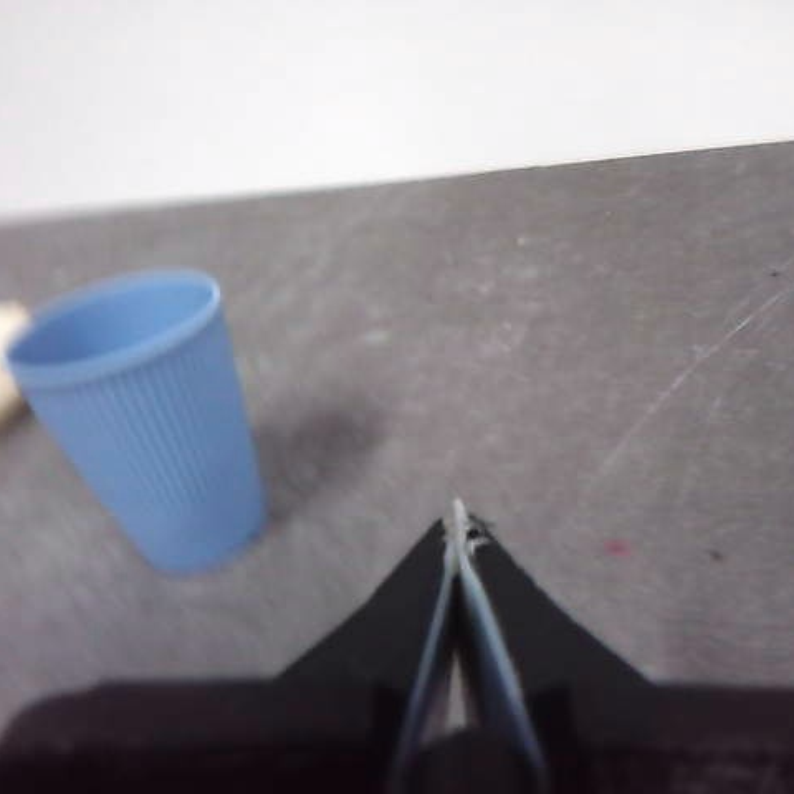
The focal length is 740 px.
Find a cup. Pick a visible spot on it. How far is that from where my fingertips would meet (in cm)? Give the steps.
Where the fingertips would meet: at (457, 538), depth: about 13.4 cm
Cup: at (143, 414), depth: about 27.2 cm
Forward = object depth - fingertip depth = 27.2 - 13.4 = 13.8 cm
Right of the fingertips: about -11.4 cm
Down from the fingertips: about -1.9 cm
Total distance = sqrt(forward^2 + right^2 + down^2) = sqrt(13.8^2 + (-11.4)^2 + (-1.9)^2) = 18.0 cm
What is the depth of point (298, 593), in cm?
30.5
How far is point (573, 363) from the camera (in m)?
0.416
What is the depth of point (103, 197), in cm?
80.4
